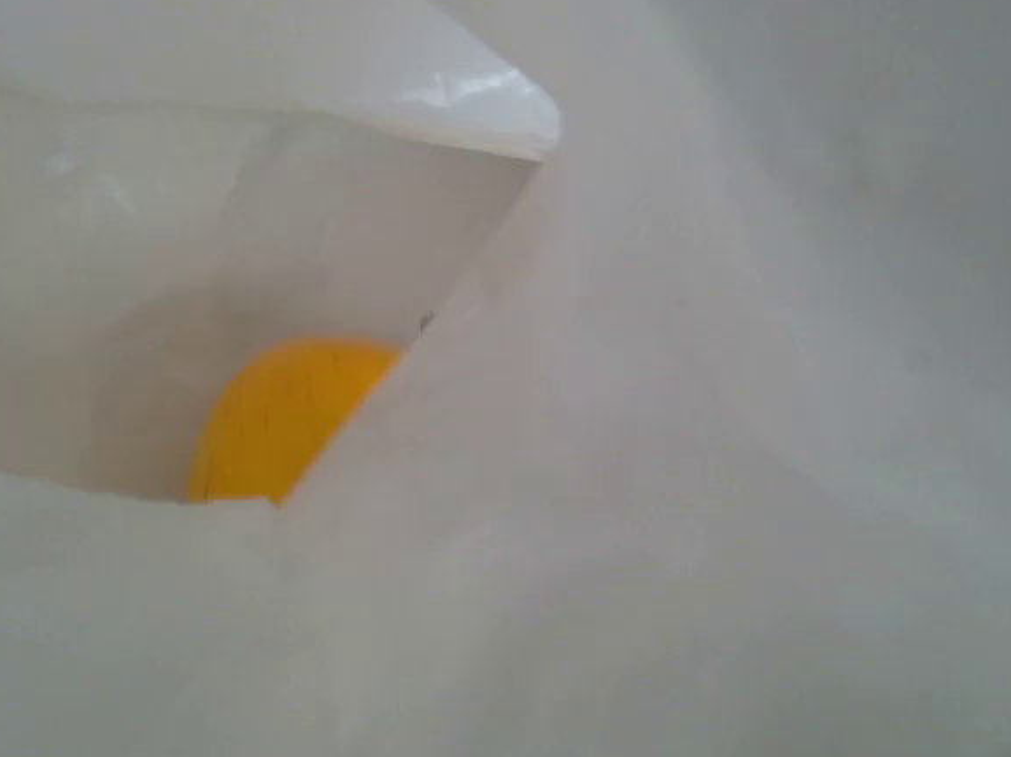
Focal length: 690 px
How wide is the yellow fruit where the fingers would close on it? Give it in mm.
Answer: 32 millimeters
